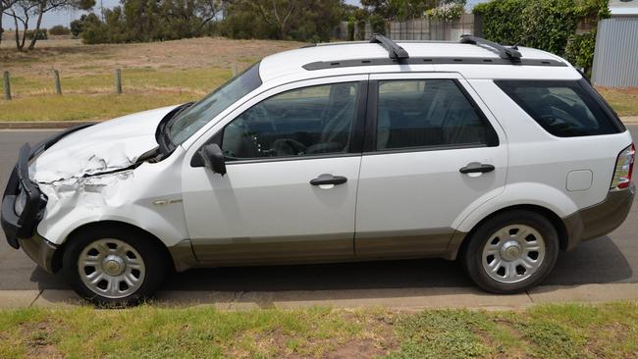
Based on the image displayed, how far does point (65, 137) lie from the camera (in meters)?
5.02

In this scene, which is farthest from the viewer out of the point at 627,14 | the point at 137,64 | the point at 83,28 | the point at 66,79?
the point at 83,28

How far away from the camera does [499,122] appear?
408cm

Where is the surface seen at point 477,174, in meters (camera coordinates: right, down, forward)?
(1.09, -0.04, 4.02)

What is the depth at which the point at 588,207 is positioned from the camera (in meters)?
4.21

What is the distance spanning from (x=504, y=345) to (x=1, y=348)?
2.85 meters

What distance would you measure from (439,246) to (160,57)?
114 ft

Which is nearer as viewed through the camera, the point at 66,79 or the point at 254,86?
the point at 254,86

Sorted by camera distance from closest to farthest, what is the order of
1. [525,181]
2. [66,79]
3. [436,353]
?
[436,353] → [525,181] → [66,79]

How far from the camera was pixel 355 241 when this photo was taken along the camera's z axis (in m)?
4.10

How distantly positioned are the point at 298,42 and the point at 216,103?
4836 centimetres

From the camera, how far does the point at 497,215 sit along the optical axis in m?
4.14

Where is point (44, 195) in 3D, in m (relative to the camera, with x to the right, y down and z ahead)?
(-1.85, 0.11, 3.97)

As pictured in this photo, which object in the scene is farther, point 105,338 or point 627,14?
point 627,14

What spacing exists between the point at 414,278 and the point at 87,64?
105 feet

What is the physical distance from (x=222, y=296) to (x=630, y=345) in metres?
2.69

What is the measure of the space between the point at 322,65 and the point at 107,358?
7.72 feet

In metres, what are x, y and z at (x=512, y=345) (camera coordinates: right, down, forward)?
(1.10, 0.94, 3.33)

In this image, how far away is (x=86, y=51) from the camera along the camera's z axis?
41.9 meters

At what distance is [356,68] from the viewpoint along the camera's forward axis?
4105 mm

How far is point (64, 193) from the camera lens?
12.9 feet

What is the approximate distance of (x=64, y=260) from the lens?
4016mm
